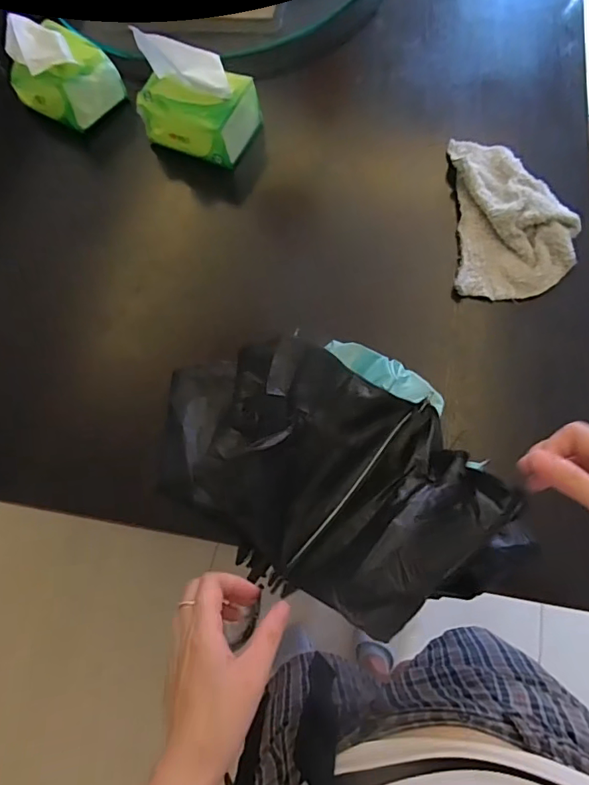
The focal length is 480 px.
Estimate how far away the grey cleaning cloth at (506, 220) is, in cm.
56.7
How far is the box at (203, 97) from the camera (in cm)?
61.0
